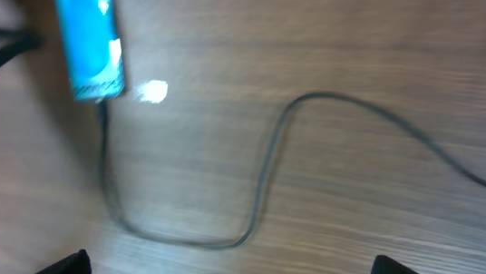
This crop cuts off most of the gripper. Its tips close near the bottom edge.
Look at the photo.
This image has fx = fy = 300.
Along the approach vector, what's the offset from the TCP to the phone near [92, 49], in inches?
11.0 inches

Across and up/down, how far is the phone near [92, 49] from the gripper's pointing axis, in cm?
left by 15.7 centimeters; up by 4.9 centimeters

